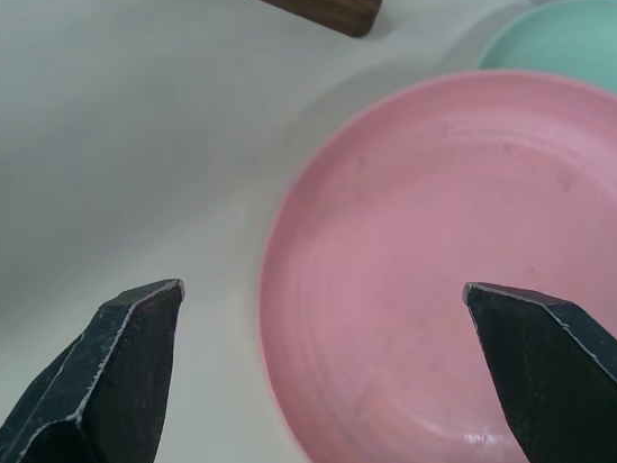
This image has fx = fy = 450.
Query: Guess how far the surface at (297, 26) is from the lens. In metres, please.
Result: 0.252 m
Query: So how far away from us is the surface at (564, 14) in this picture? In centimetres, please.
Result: 26.0 cm
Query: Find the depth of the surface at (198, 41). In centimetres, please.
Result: 24.1 cm
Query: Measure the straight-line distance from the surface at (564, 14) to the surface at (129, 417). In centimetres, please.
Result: 30.0 cm
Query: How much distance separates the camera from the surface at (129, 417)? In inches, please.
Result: 2.6 in
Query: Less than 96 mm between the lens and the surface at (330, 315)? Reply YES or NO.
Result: NO
